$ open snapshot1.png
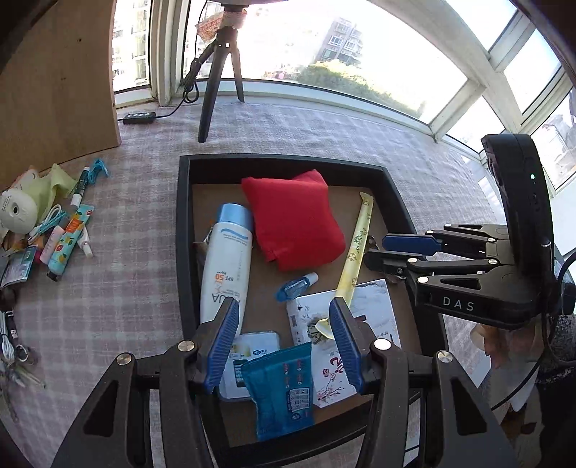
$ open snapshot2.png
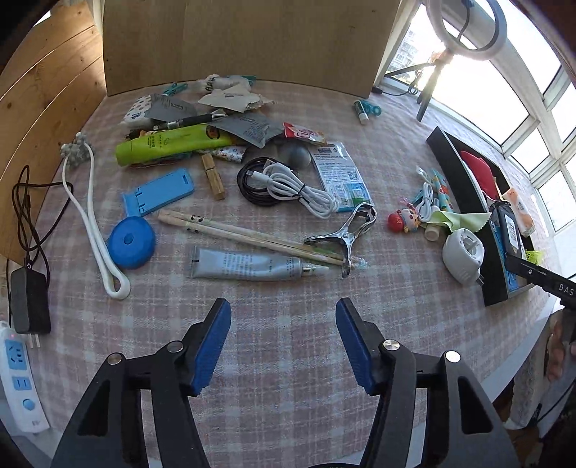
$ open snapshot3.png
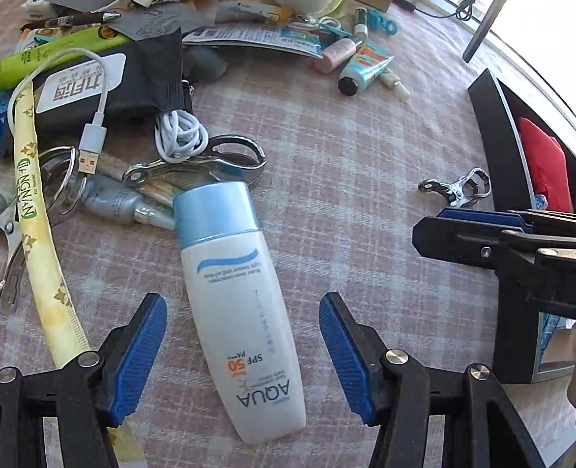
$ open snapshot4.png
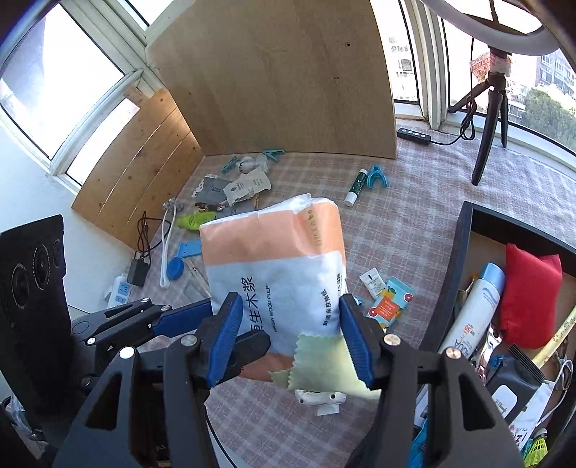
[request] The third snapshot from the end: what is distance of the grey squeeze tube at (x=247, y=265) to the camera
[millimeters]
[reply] The grey squeeze tube at (x=247, y=265) sits about 174 mm away.
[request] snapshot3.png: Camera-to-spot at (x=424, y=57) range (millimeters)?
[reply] Estimated at 303 mm.
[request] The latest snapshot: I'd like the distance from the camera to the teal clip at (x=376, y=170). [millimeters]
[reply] Around 333 mm.
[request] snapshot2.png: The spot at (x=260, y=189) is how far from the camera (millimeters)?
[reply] I'd say 206 mm.
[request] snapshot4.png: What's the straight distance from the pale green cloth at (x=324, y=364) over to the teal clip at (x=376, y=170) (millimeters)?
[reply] 317 mm
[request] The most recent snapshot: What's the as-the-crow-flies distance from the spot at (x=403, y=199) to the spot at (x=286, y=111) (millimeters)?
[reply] Approximately 261 mm.
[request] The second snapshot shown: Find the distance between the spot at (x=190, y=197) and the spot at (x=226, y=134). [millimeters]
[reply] It's about 82 mm.
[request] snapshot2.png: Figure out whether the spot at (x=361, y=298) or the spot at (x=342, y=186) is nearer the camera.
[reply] The spot at (x=361, y=298) is in front.
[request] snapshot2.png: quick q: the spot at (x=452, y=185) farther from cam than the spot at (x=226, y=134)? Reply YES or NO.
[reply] YES.
